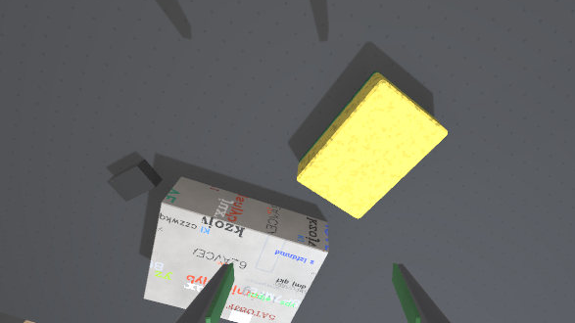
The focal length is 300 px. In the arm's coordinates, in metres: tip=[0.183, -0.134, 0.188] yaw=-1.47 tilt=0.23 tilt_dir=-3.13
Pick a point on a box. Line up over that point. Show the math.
Box: pixel (242, 238)
Spot straight below the gripper: (316, 169)
Gap right in the picture ≈ -0.066 m
Gap up in the picture ≈ -0.069 m
Picture right, in the arm's axes = (cos(yaw), sin(yaw)) = (cos(-1.47), sin(-1.47)) = (0.101, -0.995)
Picture up, in the arm's axes = (-sin(yaw), cos(yaw)) = (0.995, 0.101)
Move = gap right · picture right + gap up · picture up = -0.066 · (0.101, -0.995) + (-0.069) · (0.995, 0.101) = (-0.075, 0.059) m
Goal = tip + move = (0.183, -0.134) + (-0.075, 0.059) = (0.108, -0.075) m
Distance to move = √((-0.075)² + 0.059²) = 0.095 m
Lined up already (within 0.02 m)? 0.095 ≥ 0.02, so no
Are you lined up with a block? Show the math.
Block: pixel (135, 180)
Spot straight below the gripper: (316, 169)
Gap right in the picture ≈ -0.170 m
Gap up in the picture ≈ -0.027 m
Picture right, in the arm's axes = (cos(yaw), sin(yaw)) = (cos(-1.47), sin(-1.47)) = (0.101, -0.995)
Picture up, in the arm's axes = (-sin(yaw), cos(yaw)) = (0.995, 0.101)
Move = gap right · picture right + gap up · picture up = -0.170 · (0.101, -0.995) + (-0.027) · (0.995, 0.101) = (-0.044, 0.166) m
Goal = tip + move = (0.183, -0.134) + (-0.044, 0.166) = (0.139, 0.032) m
Distance to move = √((-0.044)² + 0.166²) = 0.172 m
Lined up (within 0.02 m)? 0.172 ≥ 0.02, so no
